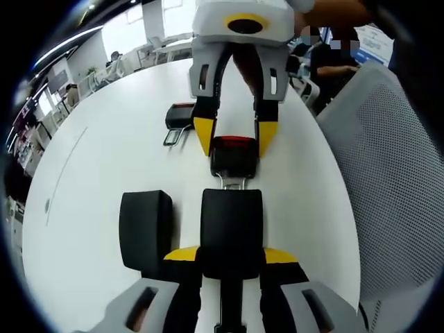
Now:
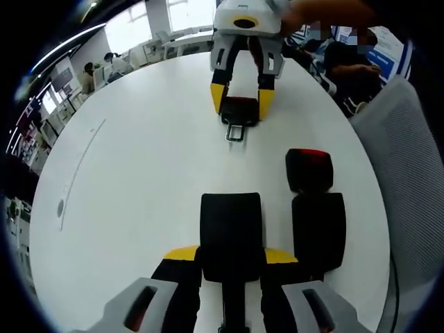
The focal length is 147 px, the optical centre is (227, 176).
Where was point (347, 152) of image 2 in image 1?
[302, 150]
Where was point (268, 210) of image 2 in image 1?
[188, 209]
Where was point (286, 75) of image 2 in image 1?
hidden
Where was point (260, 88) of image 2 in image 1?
moved
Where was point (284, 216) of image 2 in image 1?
hidden
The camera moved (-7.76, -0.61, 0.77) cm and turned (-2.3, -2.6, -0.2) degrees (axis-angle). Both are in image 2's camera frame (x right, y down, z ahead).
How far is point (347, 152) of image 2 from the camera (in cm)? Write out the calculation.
Match in image 1: (302, 150)
Lens distortion: too large to triangulate
Depth ≈ 17.7 cm
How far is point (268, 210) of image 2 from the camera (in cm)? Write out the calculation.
Match in image 1: (188, 209)
Lens distortion: small
Without the rotation = (188, 209) rotated by (2.3, 2.6, 0.2) degrees = (195, 202)
Parallax in x = 195 - 268 = -73 px
Pixels from centre = 195 - 227 = -32 px
Depth = (focal length × move right - pixels from centre × move ahead) / parallax = (147 × (-7.76) - (-32) × 0.77) / (-73) = (-1140.72 - (-24.64)) / (-73) = -1116.08 / (-73) = 15.3 cm
